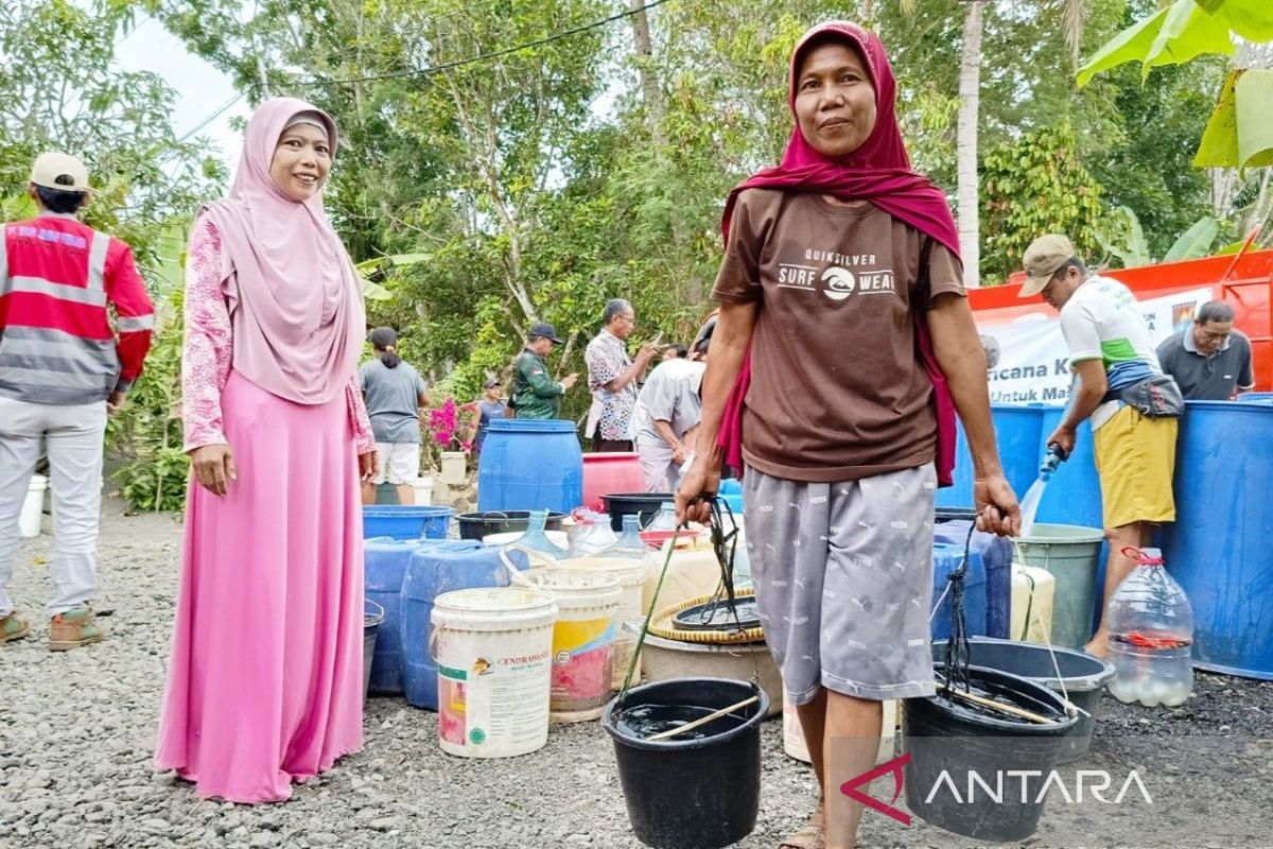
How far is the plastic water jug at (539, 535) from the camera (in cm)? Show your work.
Edge pixels: (530, 512), (566, 556)
Physical span ≈ 24.7 cm
Span in the image = √((566 − 530)² + (556 − 512)²) = 57 px
Focal length ≈ 970 px
Depth = focal length × physical span ÷ span in the image = 970 × 24.7 ÷ 57 = 420.3 cm
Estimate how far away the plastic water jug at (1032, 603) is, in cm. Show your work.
Edge pixels: (1033, 566), (1029, 643)
Physical span ≈ 30.0 cm
Span in the image = √((1033 − 1029)² + (643 − 566)²) = 77 px
Depth = focal length × physical span ÷ span in the image = 970 × 30.0 ÷ 77 = 377.9 cm
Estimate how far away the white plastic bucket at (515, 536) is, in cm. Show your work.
Edge pixels: (482, 538), (568, 542)
Physical span ≈ 38.0 cm
Span in the image = √((568 − 482)² + (542 − 538)²) = 86 px
Depth = focal length × physical span ÷ span in the image = 970 × 38.0 ÷ 86 = 428.6 cm
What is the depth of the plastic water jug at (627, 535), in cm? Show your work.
Edge pixels: (599, 555), (648, 555)
Physical span ≈ 21.1 cm
Span in the image = 648 − 599 = 49 px
Depth = focal length × physical span ÷ span in the image = 970 × 21.1 ÷ 49 = 417.7 cm
